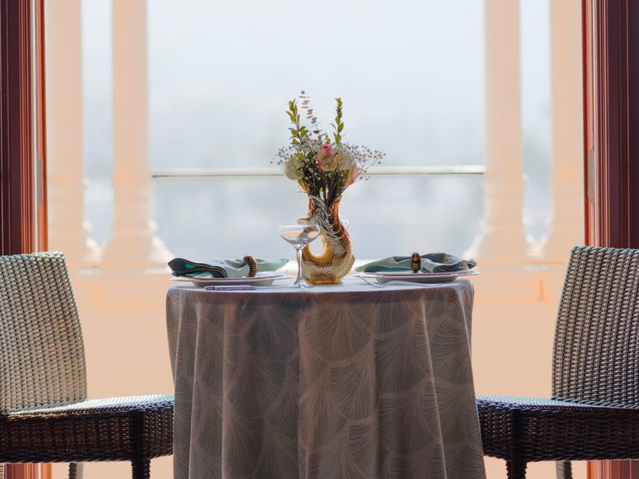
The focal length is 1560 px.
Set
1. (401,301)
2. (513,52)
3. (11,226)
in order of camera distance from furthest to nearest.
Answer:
(513,52), (11,226), (401,301)

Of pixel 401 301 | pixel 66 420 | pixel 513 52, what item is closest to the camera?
pixel 401 301

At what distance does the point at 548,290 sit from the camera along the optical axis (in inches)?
340

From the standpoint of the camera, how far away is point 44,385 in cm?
470

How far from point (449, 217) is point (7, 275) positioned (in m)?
5.15

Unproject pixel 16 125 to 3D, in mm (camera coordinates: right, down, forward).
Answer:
(-1067, -402, 5498)

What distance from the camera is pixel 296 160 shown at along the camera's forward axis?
4.20 metres

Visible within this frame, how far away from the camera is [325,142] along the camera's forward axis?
4.17 metres

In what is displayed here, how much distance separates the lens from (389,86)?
9671 millimetres

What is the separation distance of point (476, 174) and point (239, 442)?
5610 millimetres

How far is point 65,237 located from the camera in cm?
882

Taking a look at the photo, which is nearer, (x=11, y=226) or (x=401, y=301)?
(x=401, y=301)

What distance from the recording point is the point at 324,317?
3459 millimetres

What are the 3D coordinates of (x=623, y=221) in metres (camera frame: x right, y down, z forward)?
(1.08, -0.07, 5.54)

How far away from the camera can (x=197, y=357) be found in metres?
3.62

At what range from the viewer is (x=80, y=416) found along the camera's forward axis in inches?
168

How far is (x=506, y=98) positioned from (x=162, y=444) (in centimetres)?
444

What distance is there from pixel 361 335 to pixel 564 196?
5512mm

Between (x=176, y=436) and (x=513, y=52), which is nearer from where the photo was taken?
(x=176, y=436)

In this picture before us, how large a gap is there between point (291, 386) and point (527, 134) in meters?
6.17

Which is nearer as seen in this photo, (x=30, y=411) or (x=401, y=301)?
(x=401, y=301)

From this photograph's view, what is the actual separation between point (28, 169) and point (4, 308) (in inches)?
41.9

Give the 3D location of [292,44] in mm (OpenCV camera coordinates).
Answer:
(-170, -1229, 9844)
